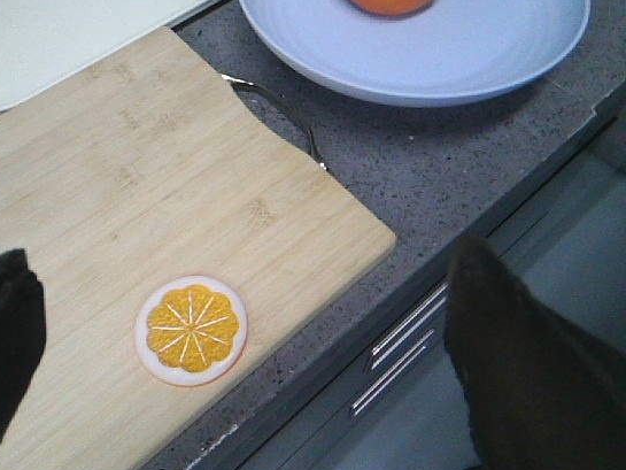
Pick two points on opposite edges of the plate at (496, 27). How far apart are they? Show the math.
Real size ≈ 21.2 cm
Edges: (246, 15), (588, 15)
Apparent size = 588 - 246 = 342 px
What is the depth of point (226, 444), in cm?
28.7
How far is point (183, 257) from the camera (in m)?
0.316
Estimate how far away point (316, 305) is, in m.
0.298
